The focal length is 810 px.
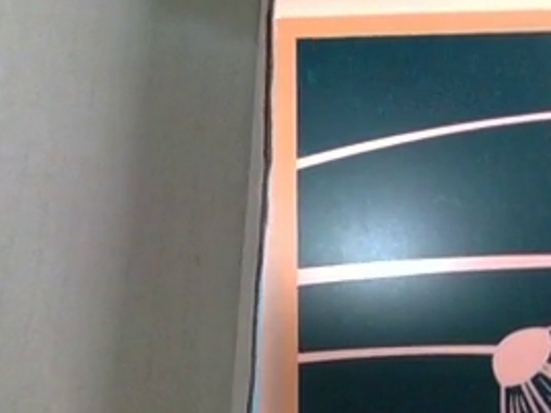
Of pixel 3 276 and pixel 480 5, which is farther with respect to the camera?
pixel 480 5

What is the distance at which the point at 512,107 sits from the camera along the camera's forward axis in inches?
18.33

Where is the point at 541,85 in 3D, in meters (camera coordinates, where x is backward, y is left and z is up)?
(-0.461, -0.143, 0.066)

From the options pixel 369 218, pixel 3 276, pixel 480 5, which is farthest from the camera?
pixel 369 218

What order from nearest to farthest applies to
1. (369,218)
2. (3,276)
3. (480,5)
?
(3,276)
(480,5)
(369,218)

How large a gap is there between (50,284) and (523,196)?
41.0cm

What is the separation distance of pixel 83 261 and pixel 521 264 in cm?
41.9

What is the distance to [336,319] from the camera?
1.675 ft

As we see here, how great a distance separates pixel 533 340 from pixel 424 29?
197mm

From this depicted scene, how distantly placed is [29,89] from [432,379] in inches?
17.38

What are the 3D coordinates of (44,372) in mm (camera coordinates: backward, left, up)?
(-102, 30, -22)

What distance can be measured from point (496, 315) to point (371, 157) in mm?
123

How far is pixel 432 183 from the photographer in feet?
1.579

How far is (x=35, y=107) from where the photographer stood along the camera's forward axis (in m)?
0.115

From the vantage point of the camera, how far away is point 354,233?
0.493 metres

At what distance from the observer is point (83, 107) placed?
0.115 metres

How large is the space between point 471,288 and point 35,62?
1.365 ft

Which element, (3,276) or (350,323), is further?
(350,323)

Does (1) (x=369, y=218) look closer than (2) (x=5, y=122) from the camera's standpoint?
No

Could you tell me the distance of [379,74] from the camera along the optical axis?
46.6 centimetres

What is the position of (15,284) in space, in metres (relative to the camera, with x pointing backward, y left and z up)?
(-0.107, 0.035, -0.011)

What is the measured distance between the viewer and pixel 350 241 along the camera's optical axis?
1.625ft

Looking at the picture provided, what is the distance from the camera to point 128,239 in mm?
109
